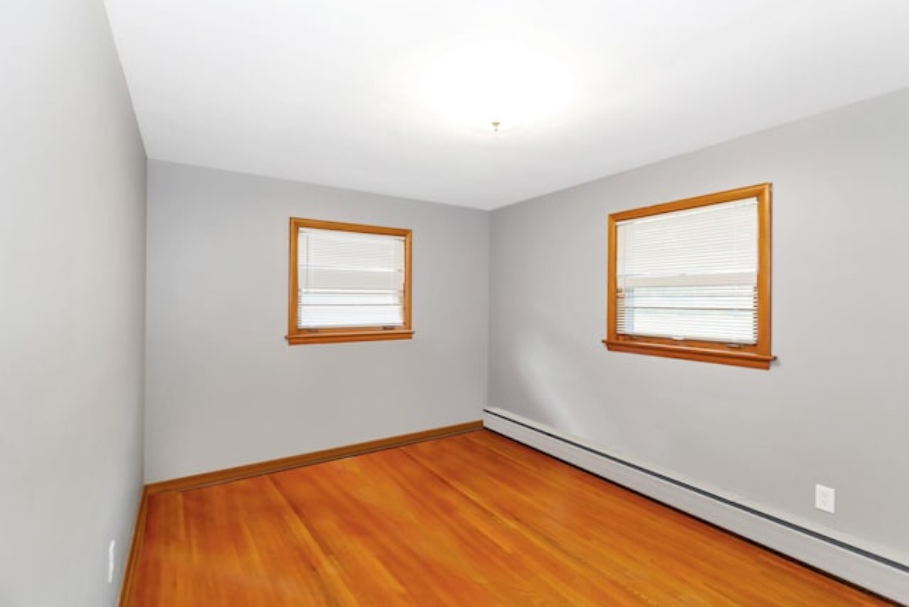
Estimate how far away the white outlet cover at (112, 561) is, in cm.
172.1
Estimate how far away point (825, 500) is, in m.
2.306
